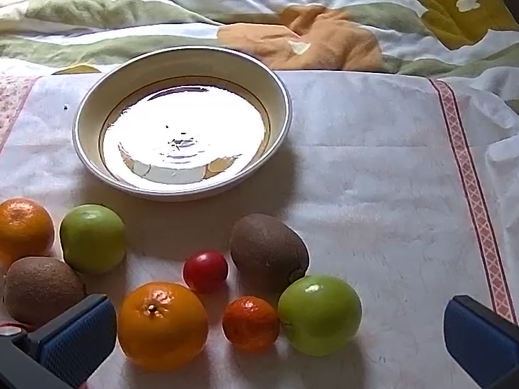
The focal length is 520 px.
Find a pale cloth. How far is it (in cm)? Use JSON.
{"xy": [365, 179], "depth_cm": 45.4}
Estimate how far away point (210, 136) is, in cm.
47.7
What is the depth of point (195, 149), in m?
0.466
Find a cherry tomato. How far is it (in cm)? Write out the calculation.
Pixel: (205, 272)
Opposite edges: (183, 271), (228, 271)
Span in pixels = 228 - 183 = 45 px
Real span ≈ 3.3 cm
Distance = focal length × real span / span in pixels = 520 × 3.3 / 45 = 38.1 cm
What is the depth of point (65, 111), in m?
0.510
